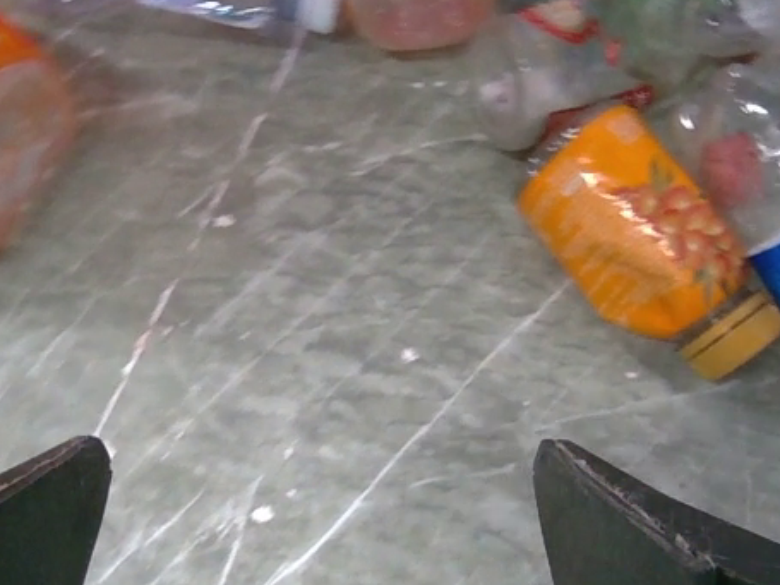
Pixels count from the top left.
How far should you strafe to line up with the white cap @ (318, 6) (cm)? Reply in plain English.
Something like 1.1 centimetres to the left.

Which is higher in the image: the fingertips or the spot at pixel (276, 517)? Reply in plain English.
In the image, the fingertips appear higher than the spot at pixel (276, 517).

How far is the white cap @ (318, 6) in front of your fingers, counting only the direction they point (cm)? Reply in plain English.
28.4 centimetres or so.

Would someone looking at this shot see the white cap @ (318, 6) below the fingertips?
No.

